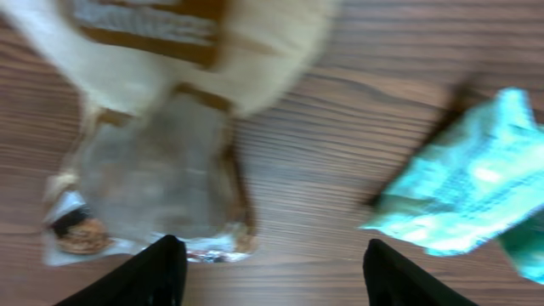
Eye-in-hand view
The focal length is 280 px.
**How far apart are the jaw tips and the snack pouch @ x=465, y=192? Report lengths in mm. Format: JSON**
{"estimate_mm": 132}

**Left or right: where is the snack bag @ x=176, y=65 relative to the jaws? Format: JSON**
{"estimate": "left"}

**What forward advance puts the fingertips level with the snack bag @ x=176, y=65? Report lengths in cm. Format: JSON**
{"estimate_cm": 4.4}

